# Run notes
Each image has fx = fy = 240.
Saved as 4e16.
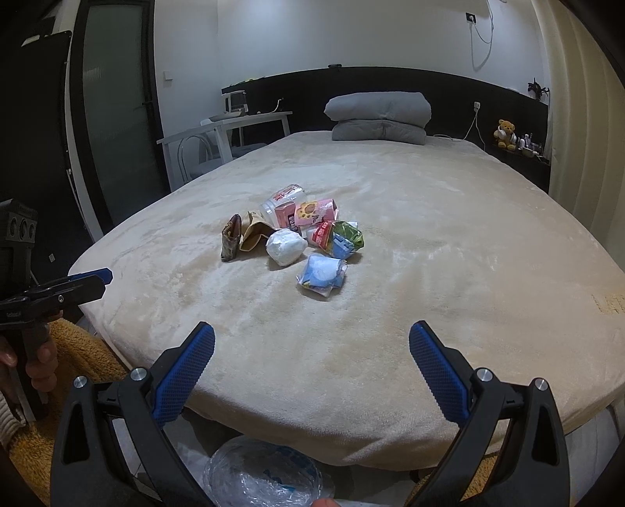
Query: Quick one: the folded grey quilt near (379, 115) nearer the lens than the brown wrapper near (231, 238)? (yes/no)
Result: No.
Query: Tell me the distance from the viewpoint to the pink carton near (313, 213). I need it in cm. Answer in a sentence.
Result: The camera sees the pink carton near (313, 213) at a depth of 32.2 centimeters.
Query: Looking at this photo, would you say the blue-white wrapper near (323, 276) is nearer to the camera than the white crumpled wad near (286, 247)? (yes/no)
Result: Yes.
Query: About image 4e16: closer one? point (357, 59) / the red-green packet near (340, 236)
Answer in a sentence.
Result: The nearer to the camera, of point (357, 59) and the red-green packet near (340, 236), is the red-green packet near (340, 236).
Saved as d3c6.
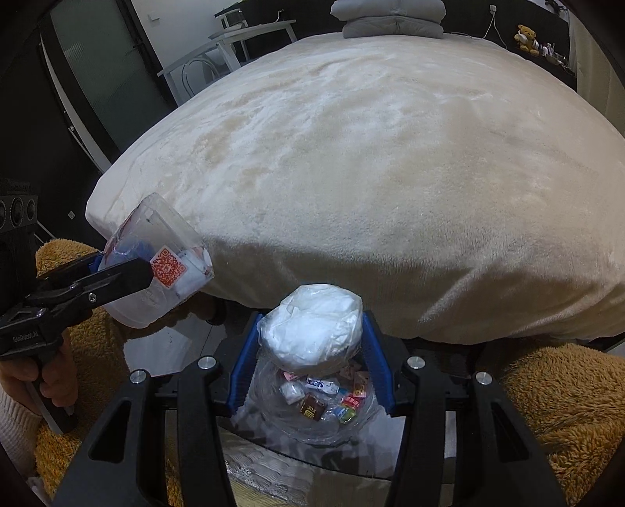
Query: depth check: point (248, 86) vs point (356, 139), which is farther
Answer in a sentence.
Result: Of point (248, 86) and point (356, 139), the one sitting further away is point (248, 86).
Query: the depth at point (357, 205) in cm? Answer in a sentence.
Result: Point (357, 205) sits 17.9 centimeters from the camera.
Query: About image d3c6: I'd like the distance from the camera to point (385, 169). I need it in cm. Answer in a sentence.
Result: In camera coordinates, point (385, 169) has a depth of 18.2 centimeters.
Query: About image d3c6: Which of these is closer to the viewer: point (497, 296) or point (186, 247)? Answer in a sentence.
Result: In the comparison between point (497, 296) and point (186, 247), the closer to the camera is point (186, 247).
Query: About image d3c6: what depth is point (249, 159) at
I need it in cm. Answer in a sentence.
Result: Point (249, 159) is at a depth of 24.4 centimeters.
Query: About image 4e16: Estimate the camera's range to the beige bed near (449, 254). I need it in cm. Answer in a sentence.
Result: The estimated depth of the beige bed near (449, 254) from the camera is 28.1 centimeters.
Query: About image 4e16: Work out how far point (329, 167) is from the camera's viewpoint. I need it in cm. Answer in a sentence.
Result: Relative to the camera, point (329, 167) sits at a depth of 57.6 centimeters.
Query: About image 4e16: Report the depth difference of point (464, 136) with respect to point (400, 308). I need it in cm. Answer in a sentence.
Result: Taking point (400, 308) as the reference, point (464, 136) is farther away by 119.5 centimeters.
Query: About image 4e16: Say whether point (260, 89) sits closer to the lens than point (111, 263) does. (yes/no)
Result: No.
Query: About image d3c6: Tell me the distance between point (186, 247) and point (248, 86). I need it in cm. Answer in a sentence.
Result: Point (186, 247) and point (248, 86) sit about 46.0 centimeters from each other.
